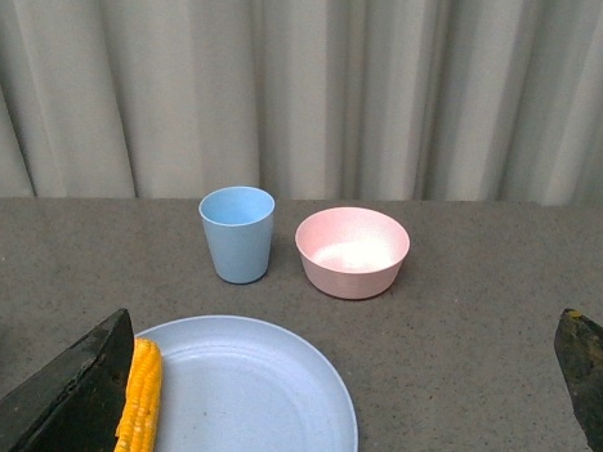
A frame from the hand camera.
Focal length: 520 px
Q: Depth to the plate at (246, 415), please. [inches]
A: Roughly 16.0 in
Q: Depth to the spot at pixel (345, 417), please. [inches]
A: Roughly 15.1 in
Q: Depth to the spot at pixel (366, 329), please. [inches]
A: Roughly 19.5 in
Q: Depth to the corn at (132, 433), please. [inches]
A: Roughly 13.7 in
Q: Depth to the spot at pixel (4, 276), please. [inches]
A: Roughly 22.1 in
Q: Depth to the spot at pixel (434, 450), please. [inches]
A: Roughly 15.3 in
